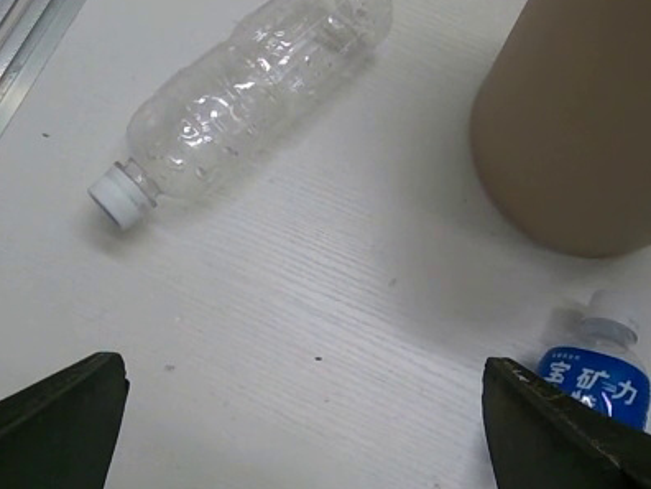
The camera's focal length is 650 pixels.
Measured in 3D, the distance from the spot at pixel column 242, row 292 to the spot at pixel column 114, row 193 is 0.09 metres.
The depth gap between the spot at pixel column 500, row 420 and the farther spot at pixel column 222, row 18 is 0.31 metres.
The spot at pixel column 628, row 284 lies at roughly 0.42 metres from the camera.
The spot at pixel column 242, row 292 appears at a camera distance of 0.39 metres.
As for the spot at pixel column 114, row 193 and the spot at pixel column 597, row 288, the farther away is the spot at pixel column 597, row 288.
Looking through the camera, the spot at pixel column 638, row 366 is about 0.37 metres away.
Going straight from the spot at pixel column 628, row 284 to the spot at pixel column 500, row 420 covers 0.33 metres.
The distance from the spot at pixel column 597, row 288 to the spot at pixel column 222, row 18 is 0.30 metres.
